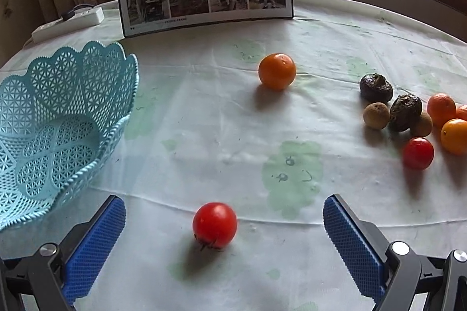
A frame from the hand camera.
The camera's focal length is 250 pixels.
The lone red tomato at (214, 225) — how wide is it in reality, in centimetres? About 2.6 cm
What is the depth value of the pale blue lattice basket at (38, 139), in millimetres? About 206 mm
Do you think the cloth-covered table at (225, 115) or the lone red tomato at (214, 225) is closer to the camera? The lone red tomato
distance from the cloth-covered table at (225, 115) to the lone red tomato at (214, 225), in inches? About 4.5 in
